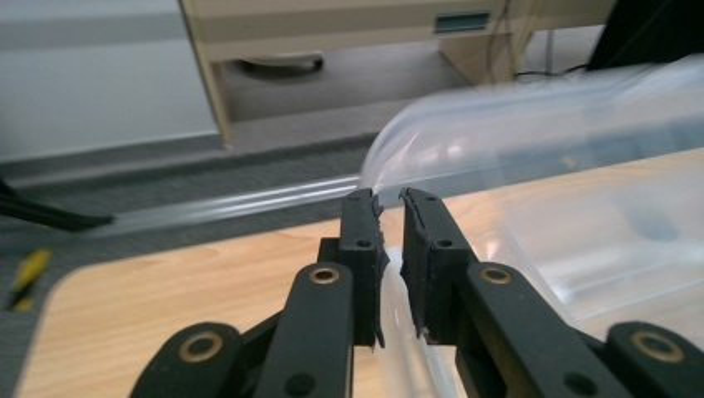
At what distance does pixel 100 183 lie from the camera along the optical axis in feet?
3.968

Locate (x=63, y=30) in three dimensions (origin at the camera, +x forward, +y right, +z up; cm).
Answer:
(95.1, -76.8, 44.7)

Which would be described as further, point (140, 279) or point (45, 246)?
point (45, 246)

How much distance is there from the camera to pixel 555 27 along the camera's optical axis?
1375 millimetres

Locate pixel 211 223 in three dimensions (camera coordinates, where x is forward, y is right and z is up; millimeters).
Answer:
(1116, -438, -76)

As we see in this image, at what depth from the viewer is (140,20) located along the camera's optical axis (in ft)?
3.224

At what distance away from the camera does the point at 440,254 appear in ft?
0.269

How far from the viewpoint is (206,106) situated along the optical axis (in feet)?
3.999

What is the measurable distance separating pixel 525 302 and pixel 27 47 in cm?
133.6

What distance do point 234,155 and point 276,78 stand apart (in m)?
0.557

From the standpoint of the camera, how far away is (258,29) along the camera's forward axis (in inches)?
43.74

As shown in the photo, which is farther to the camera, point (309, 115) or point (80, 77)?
point (309, 115)

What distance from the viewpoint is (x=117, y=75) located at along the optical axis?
1066 mm

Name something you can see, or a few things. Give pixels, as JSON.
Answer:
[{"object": "box", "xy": [530, 166]}]

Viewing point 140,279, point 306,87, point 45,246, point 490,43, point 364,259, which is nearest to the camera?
point 364,259

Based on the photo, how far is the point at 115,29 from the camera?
38.62 inches

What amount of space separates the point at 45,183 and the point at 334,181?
38.28 inches

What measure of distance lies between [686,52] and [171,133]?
1.627m
